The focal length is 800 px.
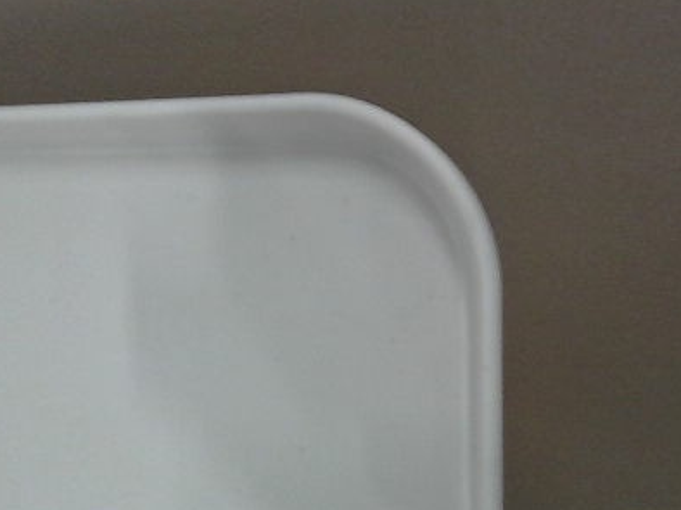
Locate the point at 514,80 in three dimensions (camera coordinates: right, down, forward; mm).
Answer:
(45, -45, 203)

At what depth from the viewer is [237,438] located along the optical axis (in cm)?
20.4

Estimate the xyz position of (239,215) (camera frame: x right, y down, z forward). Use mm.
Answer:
(-27, -11, 218)

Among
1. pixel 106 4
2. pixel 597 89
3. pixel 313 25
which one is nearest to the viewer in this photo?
pixel 597 89

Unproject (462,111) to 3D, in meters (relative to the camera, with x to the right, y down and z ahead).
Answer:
(0.032, -0.038, 0.209)

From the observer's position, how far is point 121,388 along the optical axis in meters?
0.208

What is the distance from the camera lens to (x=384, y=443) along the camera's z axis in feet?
0.658

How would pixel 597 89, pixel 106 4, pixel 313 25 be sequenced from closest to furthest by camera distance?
1. pixel 597 89
2. pixel 313 25
3. pixel 106 4

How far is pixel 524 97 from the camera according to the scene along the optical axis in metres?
0.203

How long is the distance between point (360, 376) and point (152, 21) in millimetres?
121

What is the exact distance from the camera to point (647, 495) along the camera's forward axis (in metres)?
0.205

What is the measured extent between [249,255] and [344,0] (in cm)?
7.3

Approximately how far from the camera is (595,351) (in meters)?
0.205

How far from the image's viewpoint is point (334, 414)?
0.201 metres

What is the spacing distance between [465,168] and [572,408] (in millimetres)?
70

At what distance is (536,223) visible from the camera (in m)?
0.206

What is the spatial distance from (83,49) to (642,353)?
0.183 metres

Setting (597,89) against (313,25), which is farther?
(313,25)

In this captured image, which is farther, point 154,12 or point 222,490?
point 154,12

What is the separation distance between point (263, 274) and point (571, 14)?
102 mm

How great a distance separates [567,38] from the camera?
19.7 centimetres

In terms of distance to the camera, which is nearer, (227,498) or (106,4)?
(227,498)

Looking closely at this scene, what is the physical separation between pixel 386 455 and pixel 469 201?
6.9 cm
